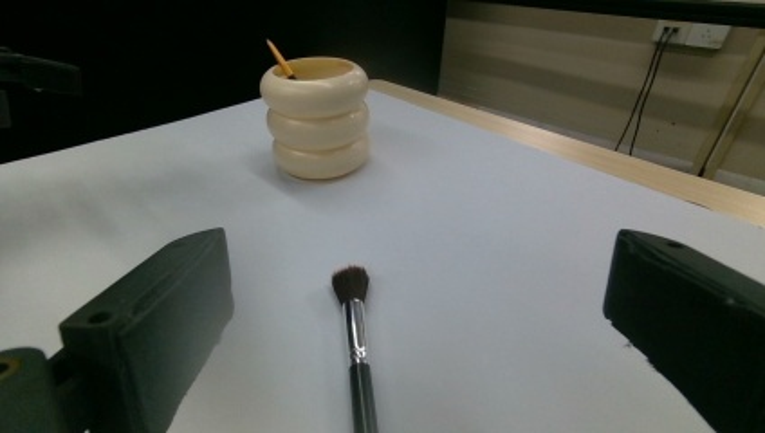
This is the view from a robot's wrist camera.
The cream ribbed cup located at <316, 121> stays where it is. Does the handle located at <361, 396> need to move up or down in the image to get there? Up.
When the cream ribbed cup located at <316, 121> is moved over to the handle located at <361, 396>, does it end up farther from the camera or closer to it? Closer.
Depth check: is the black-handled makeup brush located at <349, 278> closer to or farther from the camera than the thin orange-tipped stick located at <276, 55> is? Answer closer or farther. Closer.
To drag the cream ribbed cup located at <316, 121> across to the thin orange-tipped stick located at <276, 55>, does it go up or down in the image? Up.
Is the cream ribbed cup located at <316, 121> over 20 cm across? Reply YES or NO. NO.
